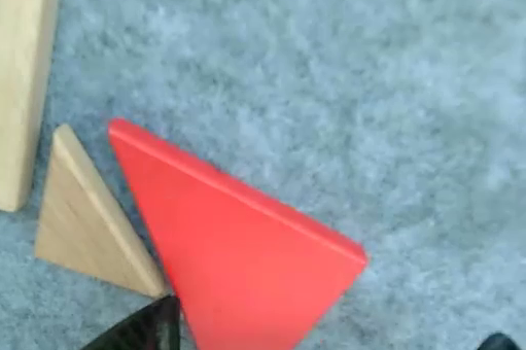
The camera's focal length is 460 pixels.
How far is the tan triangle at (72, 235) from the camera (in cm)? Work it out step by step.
True span ≈ 2.5 cm
Edge pixels: (38, 257), (119, 205)
Span in pixels = √((119 - 38)² + (257 - 205)²) = 96 px
Distance = focal length · true span / span in pixels = 460 · 2.5 / 96 = 12.0 cm
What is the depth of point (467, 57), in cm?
9.5
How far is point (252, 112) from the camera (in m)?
0.104
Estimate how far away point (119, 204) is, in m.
0.117
